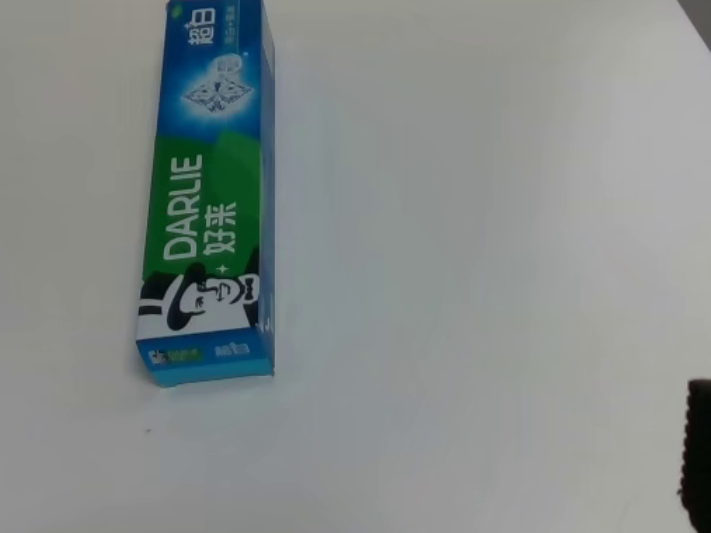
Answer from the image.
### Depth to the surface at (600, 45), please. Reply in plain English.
The camera is separated from the surface at (600, 45) by 478 millimetres.

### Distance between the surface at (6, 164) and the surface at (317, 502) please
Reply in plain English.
The distance from the surface at (6, 164) to the surface at (317, 502) is 275 millimetres.

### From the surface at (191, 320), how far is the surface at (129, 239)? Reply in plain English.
The Euclidean distance from the surface at (191, 320) to the surface at (129, 239) measures 102 millimetres.

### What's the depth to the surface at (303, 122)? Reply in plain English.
The camera's distance to the surface at (303, 122) comes out to 466 millimetres.

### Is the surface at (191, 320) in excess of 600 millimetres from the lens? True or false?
false

